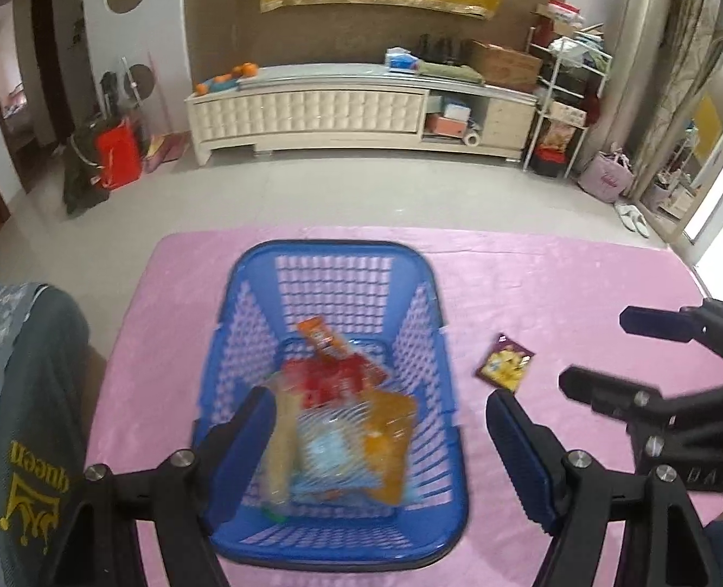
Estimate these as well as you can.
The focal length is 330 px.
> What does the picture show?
A robot's gripper fingers are over a blue plastic basket of packets on a pink-covered table, with a long pale cabinet against the wall behind.
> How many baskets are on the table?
There is one basket on the table.
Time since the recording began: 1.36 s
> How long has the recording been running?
The recording has been running for 1.36 s.
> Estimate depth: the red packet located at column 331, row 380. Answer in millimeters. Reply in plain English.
From the lens, the red packet located at column 331, row 380 is about 320 mm away.
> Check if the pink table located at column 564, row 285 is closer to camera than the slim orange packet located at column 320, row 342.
No.
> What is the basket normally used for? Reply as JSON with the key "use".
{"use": "holding and carrying items"}
